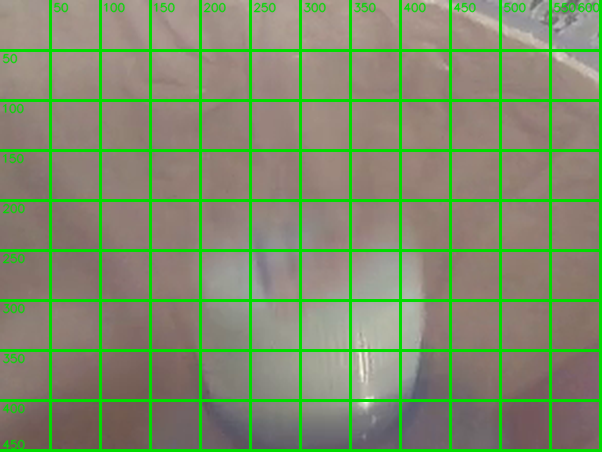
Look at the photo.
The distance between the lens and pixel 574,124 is 17.1 cm.
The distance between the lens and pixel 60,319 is 25.6 cm.
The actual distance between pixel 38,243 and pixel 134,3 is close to 8.4 cm.
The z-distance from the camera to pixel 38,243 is 22.3 cm.
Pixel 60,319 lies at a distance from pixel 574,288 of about 15.4 cm.
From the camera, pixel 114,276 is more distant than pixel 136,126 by 4.9 cm.
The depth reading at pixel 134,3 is 16.8 cm.
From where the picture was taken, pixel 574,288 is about 19.6 cm away.
